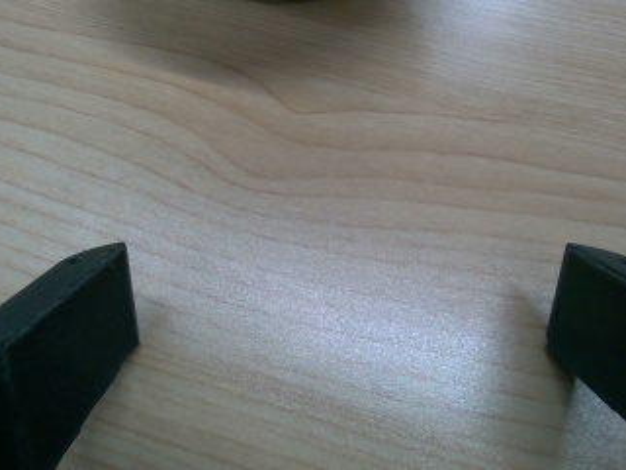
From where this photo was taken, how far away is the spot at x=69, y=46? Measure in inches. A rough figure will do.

Depth: 5 in.

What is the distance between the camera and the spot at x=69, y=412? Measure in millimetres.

Its depth is about 66 mm.

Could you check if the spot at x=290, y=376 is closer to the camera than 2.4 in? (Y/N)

N.

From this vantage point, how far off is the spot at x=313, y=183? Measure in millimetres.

The depth is 116 mm.

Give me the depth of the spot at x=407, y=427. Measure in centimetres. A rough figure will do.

That's 9 cm.

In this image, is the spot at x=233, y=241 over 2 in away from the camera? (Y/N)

Y.

